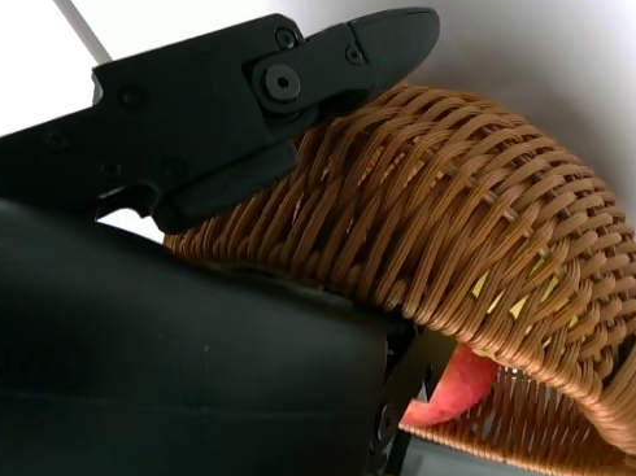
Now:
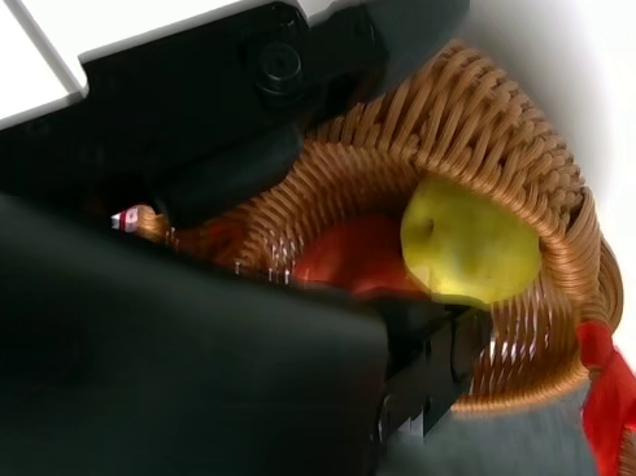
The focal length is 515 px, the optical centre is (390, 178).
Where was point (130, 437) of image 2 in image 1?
on the gripper
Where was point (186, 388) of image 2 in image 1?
on the gripper
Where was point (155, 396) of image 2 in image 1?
on the gripper
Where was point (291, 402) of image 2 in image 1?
on the gripper
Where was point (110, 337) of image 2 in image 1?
on the gripper
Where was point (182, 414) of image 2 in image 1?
on the gripper
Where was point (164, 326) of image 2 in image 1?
on the gripper
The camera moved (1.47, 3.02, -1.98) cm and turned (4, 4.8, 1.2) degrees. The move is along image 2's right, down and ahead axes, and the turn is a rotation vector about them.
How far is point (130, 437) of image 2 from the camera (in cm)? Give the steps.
Same point in image 1: it moves with the camera, so can't triangulate
Depth ≈ 6.0 cm
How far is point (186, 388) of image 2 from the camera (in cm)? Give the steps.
Same point in image 1: it moves with the camera, so can't triangulate
Depth ≈ 6.3 cm
